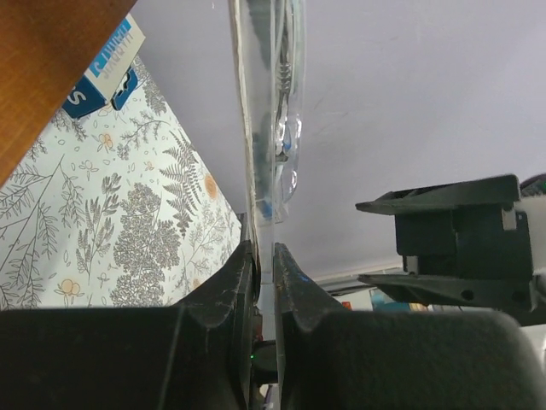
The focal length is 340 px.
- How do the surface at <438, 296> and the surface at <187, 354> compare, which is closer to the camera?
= surface at <187, 354>
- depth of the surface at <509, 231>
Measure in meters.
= 0.260
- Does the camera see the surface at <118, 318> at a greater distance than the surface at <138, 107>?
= nope
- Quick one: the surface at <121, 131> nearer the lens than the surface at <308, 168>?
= yep
